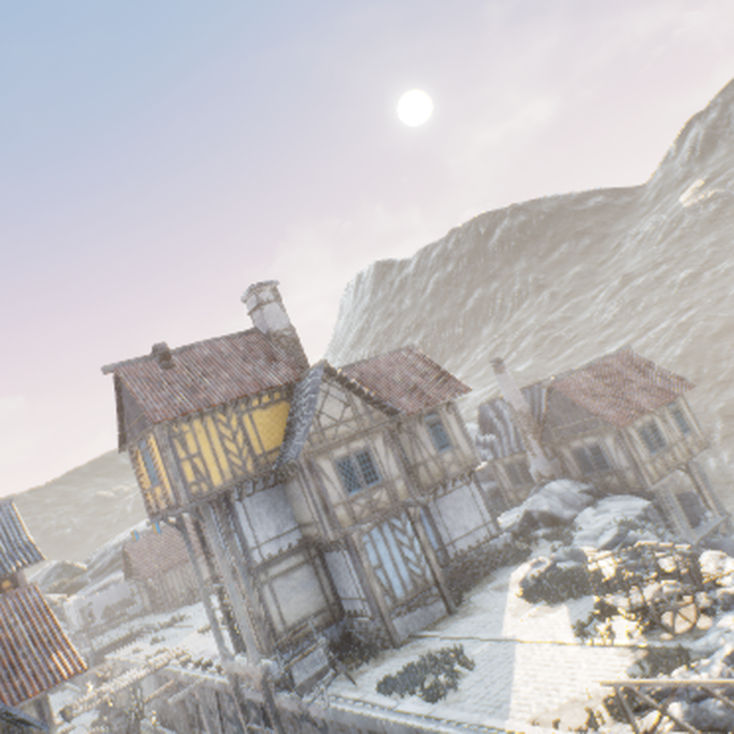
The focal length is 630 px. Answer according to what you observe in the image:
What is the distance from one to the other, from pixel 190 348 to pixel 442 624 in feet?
46.1

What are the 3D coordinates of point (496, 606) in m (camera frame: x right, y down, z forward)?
(4.10, 8.08, 23.41)

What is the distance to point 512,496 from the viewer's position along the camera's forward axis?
39.1m

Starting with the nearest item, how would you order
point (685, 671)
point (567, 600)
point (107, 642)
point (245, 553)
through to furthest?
point (685, 671) → point (567, 600) → point (245, 553) → point (107, 642)

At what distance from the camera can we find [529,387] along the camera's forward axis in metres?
38.7

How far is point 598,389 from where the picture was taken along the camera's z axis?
1357 inches

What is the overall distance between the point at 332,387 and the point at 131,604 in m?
38.7

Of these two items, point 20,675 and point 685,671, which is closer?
point 685,671

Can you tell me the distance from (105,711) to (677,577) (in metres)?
34.6

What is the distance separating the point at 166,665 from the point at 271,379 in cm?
1697

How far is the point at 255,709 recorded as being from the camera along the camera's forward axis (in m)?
24.2

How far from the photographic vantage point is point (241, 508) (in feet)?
77.7

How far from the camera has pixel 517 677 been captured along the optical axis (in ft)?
57.4

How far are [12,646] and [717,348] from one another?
66048mm

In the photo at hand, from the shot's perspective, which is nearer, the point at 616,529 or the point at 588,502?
the point at 616,529

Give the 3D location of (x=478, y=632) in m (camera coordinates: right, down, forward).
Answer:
(3.23, 8.26, 21.59)

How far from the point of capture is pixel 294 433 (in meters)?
24.2

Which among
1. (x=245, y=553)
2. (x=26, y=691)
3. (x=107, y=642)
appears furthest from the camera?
(x=107, y=642)

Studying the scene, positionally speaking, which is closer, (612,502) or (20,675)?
(20,675)

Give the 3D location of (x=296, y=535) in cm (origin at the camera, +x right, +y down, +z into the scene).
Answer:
(-290, 640, 2469)

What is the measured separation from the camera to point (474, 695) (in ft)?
56.9

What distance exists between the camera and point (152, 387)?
76.6ft

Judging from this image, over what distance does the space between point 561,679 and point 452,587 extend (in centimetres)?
970
